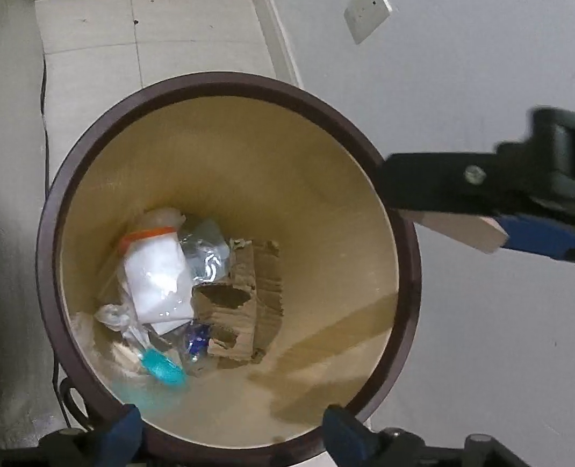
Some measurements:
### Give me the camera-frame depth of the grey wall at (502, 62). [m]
Roughly 0.419 m from the viewpoint.

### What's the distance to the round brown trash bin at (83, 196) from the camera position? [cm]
I'd say 21.5 cm.

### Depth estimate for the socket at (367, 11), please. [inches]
24.0 in or so.

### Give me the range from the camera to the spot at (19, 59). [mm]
Roughly 469 mm.

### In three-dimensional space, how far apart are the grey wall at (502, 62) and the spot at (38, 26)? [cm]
Somewhere around 87.9 cm.

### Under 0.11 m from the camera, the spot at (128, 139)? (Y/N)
N

